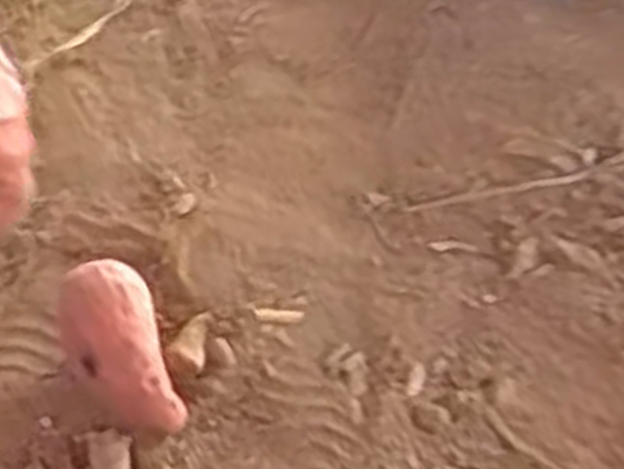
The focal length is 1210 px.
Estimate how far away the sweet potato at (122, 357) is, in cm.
75.0
